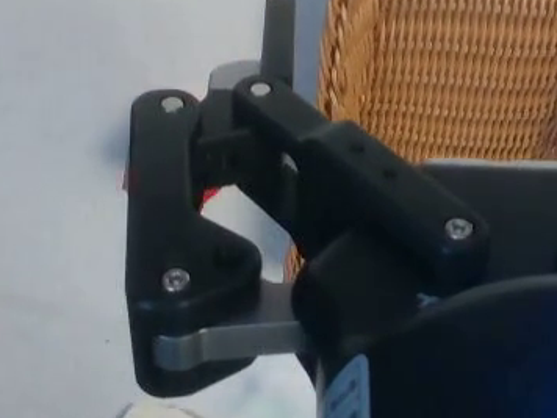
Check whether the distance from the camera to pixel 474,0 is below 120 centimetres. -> Yes
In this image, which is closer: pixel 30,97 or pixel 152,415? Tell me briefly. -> Pixel 30,97, by the look of it.
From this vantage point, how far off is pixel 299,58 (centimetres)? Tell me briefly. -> Estimated at 58.5 centimetres.
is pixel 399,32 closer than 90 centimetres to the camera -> Yes
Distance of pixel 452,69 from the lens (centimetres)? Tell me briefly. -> Estimated at 57.2 centimetres.
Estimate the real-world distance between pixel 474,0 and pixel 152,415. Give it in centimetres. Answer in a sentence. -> The distance is about 48.7 centimetres.
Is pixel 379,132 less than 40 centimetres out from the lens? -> No
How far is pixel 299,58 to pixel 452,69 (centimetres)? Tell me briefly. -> Roughly 9.5 centimetres in a straight line.
